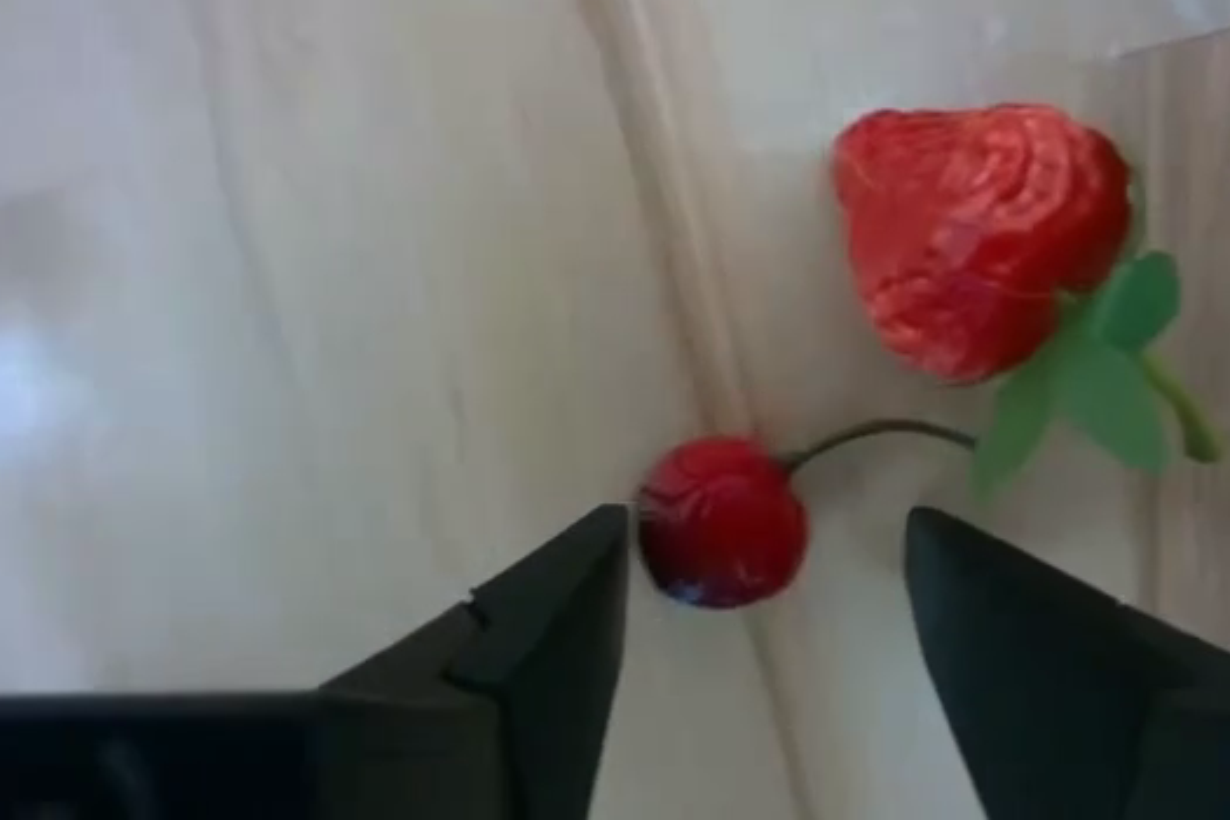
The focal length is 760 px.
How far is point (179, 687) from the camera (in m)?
0.12
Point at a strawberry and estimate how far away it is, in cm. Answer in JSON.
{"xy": [980, 230], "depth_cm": 7.5}
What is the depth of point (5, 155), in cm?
10.7
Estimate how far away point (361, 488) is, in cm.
11.3
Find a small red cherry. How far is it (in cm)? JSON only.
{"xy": [722, 521], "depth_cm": 9.2}
